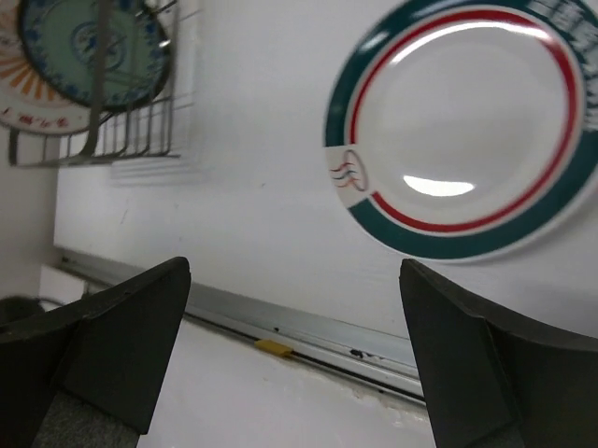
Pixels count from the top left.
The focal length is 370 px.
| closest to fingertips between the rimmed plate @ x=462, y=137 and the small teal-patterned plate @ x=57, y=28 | The rimmed plate. |
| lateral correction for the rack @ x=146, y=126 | Left 8.2 in. |
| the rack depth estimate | 18.9 in. |
